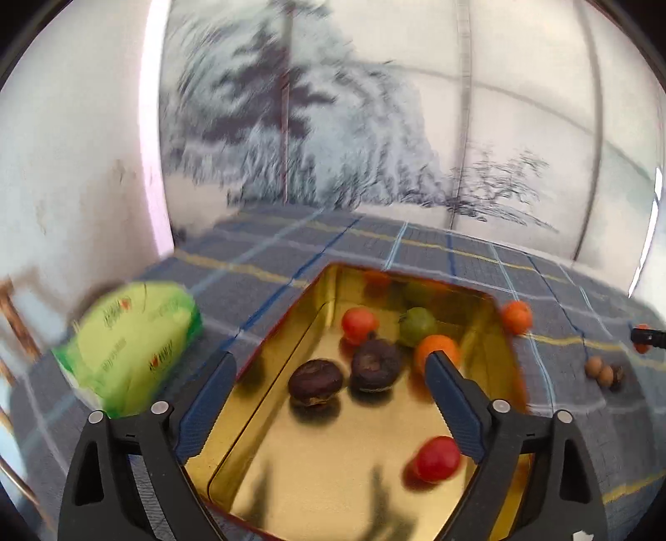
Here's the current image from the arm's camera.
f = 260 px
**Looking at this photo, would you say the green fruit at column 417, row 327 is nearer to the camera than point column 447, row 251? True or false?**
True

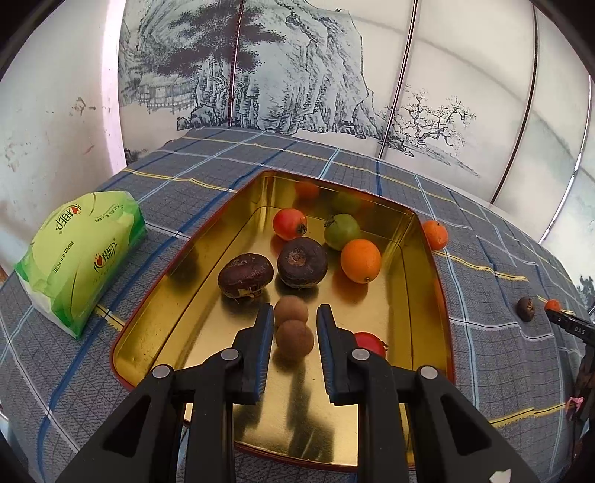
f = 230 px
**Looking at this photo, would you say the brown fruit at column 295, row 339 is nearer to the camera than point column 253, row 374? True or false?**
False

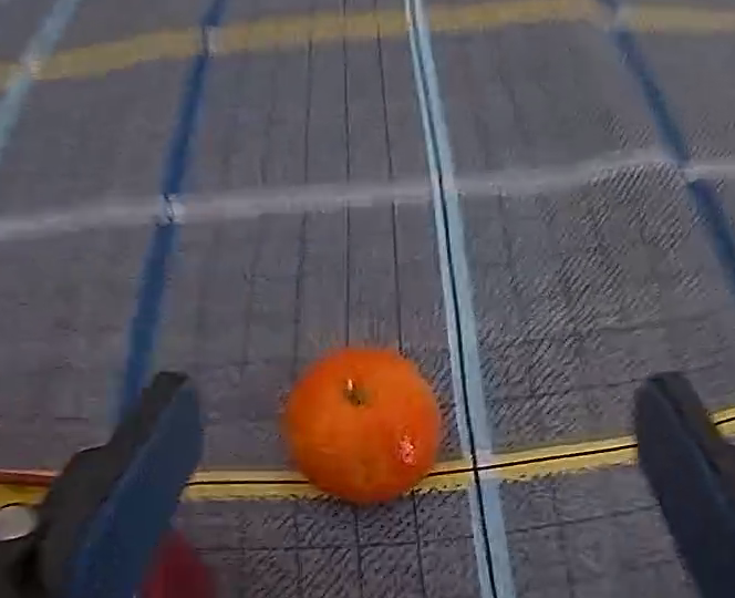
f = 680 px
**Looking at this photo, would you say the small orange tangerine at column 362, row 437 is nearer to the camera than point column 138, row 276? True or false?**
True

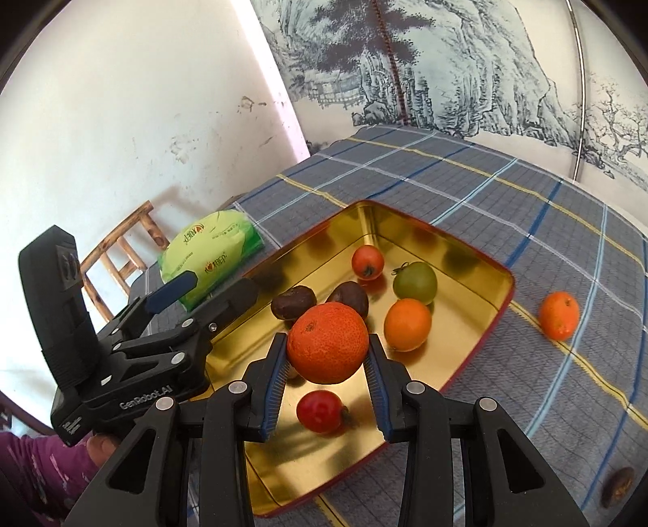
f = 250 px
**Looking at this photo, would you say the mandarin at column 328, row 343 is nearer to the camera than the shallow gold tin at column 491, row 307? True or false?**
True

